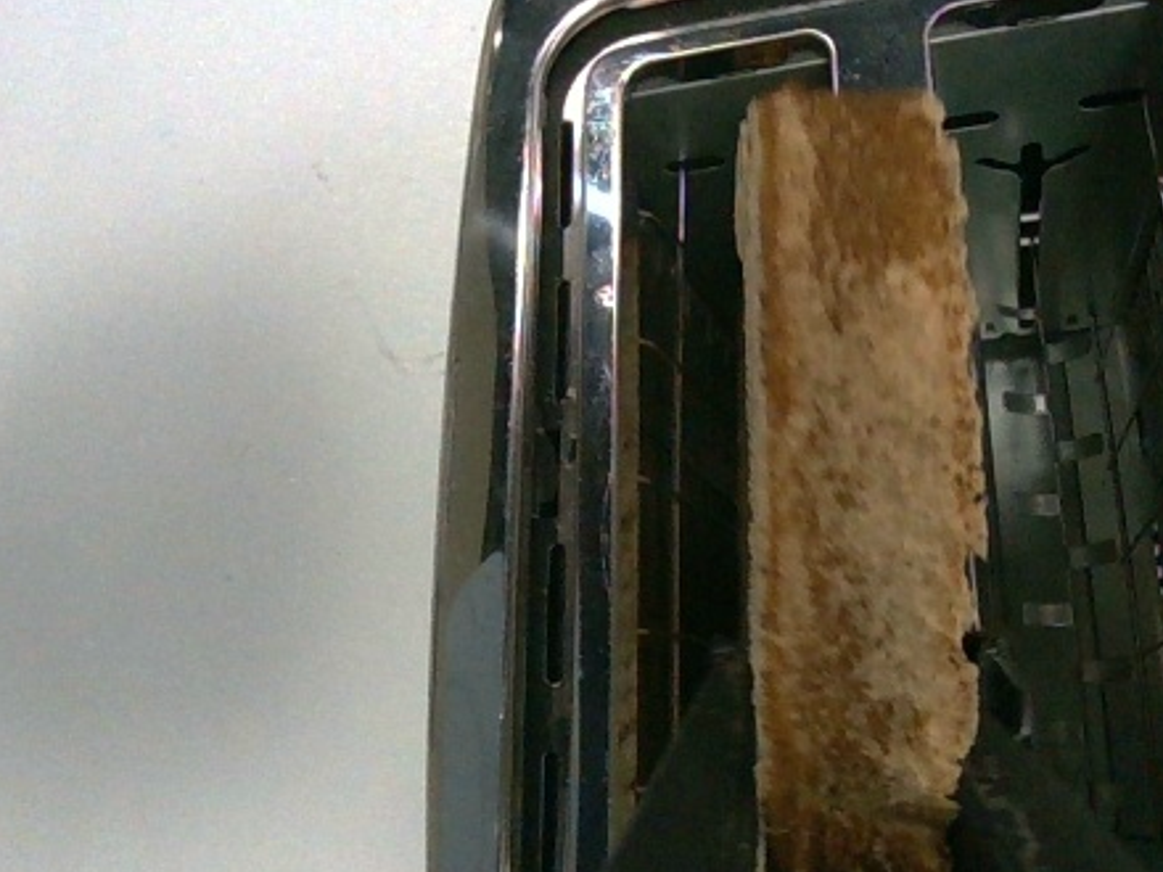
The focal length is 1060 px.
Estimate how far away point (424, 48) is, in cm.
44.9
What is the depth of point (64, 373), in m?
0.45
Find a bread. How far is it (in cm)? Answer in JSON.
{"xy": [852, 392], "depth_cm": 8.3}
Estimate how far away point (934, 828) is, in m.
0.08
